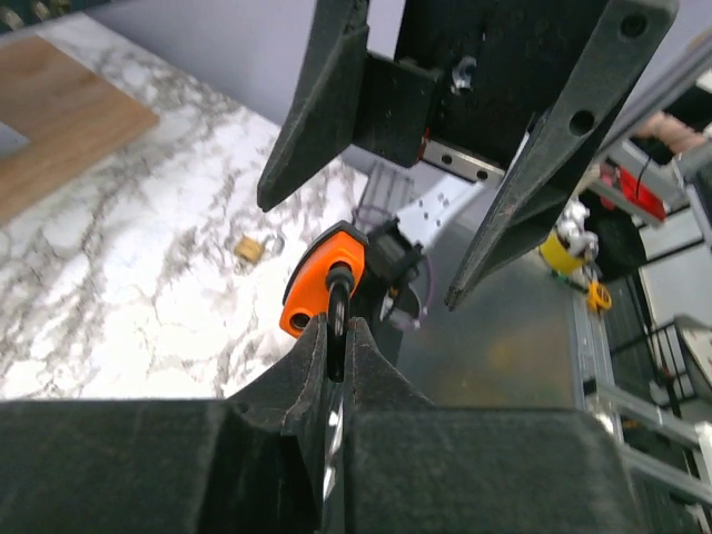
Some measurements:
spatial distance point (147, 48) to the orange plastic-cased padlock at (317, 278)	33.1 in
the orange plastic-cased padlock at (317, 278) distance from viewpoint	7.0 in
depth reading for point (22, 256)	19.6 in
